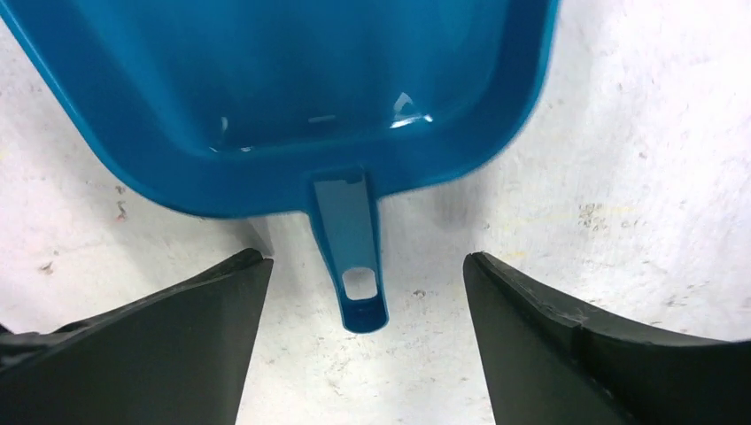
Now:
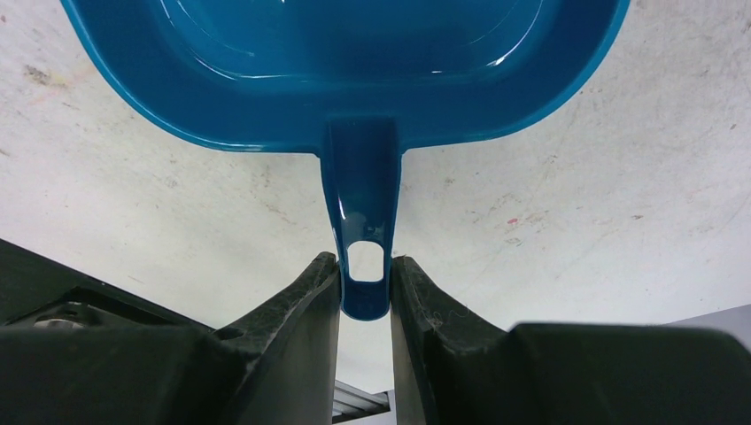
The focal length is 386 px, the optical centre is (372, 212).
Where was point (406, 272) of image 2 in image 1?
on the gripper
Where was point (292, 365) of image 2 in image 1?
on the gripper
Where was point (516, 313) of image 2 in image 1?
out of view
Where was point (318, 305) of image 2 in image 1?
on the gripper
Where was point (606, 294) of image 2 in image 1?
out of view
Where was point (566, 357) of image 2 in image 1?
on the gripper
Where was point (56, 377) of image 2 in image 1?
on the gripper
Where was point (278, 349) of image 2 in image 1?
on the gripper
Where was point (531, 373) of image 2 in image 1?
on the gripper
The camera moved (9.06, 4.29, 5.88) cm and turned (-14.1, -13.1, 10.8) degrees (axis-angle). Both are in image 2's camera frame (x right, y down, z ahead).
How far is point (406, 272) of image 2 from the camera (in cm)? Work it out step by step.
In image 1: it moves with the camera, so can't triangulate
Depth ≈ 11.7 cm
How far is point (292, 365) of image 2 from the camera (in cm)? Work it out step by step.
In image 1: it moves with the camera, so can't triangulate
Depth ≈ 6.3 cm
